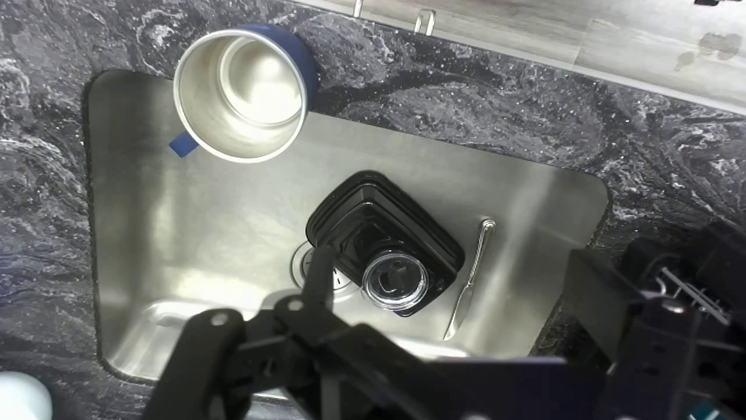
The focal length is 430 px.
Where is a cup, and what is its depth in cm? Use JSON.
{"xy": [245, 76], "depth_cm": 36.7}
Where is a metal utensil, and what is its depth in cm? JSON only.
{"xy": [488, 225], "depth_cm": 59.9}
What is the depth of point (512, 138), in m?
0.402
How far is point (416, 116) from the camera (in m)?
0.392
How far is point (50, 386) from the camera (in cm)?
56.1
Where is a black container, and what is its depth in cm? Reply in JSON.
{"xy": [369, 220], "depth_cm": 55.7}
